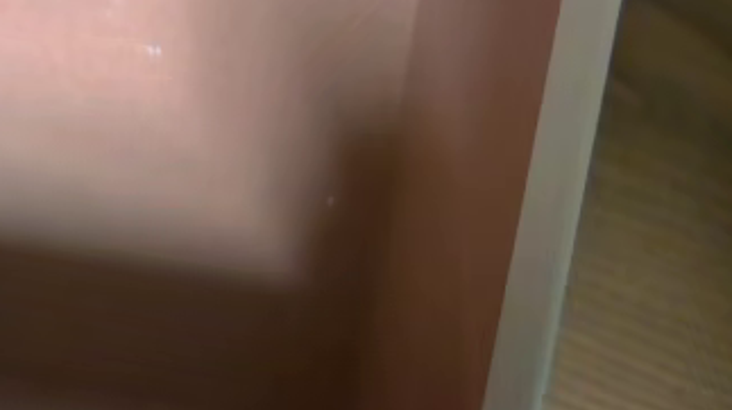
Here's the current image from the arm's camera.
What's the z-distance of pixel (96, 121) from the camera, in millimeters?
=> 167
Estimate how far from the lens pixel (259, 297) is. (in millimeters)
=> 176
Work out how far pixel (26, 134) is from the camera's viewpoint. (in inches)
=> 6.4
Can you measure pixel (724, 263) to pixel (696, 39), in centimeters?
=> 5.7
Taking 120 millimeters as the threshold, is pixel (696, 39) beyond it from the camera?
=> Yes
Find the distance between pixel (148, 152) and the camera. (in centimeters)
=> 17.0
